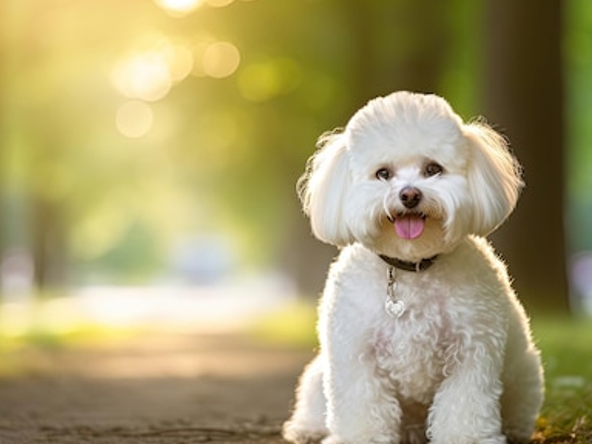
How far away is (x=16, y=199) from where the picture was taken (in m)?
63.8

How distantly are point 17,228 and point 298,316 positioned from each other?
4365cm

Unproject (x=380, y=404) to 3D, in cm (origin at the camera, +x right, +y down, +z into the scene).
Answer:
(37, 81, 633)

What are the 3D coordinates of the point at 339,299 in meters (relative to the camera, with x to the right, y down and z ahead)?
(0.20, 0.35, 6.43)

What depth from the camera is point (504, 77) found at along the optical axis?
17.6m

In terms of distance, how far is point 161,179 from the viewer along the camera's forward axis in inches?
2413

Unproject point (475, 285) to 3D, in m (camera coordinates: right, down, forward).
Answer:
(0.79, 0.28, 6.29)

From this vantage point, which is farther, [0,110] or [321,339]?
[0,110]

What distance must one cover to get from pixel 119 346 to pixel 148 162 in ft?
114

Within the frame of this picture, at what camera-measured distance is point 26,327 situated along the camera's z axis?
21.0 metres

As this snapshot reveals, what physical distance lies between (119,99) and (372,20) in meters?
19.8

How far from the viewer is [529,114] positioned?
17602 millimetres

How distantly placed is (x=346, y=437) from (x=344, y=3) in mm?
20075

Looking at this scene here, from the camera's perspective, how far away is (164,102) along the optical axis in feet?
131

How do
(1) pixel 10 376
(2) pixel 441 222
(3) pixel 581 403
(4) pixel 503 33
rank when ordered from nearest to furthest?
(2) pixel 441 222, (3) pixel 581 403, (1) pixel 10 376, (4) pixel 503 33

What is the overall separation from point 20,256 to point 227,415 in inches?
2491

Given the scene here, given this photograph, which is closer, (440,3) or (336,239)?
(336,239)

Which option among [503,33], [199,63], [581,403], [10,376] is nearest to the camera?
[581,403]

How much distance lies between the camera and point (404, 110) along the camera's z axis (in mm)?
6113

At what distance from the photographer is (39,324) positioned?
22.5 m

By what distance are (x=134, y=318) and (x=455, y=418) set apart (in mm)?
27345

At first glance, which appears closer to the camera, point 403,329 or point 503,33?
point 403,329

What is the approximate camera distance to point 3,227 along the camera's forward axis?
62.0 metres
